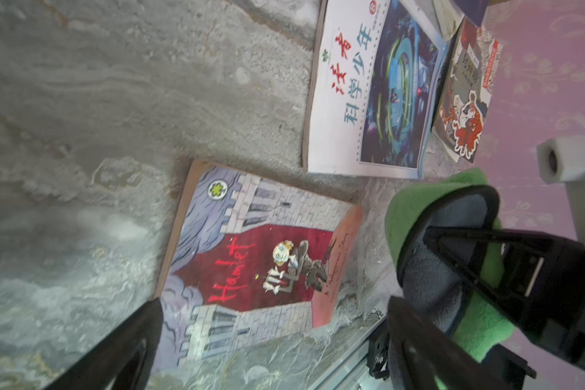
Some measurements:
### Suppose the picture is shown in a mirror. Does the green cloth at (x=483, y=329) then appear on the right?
No.

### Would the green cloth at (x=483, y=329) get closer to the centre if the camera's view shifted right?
Yes.

